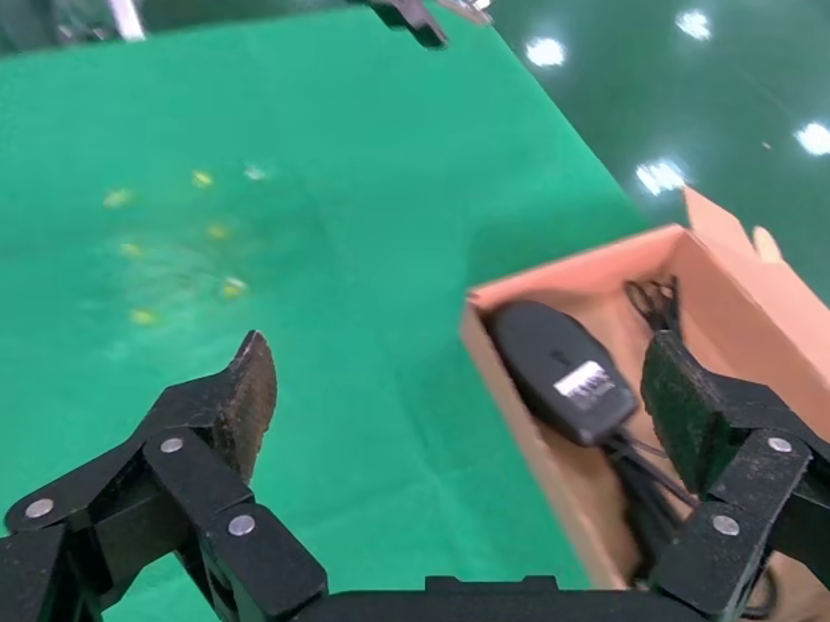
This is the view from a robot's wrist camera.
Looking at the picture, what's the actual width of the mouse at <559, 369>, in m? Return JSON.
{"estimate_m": 0.057}
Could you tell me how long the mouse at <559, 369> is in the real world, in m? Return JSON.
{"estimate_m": 0.100}
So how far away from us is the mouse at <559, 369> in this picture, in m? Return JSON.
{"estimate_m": 0.346}
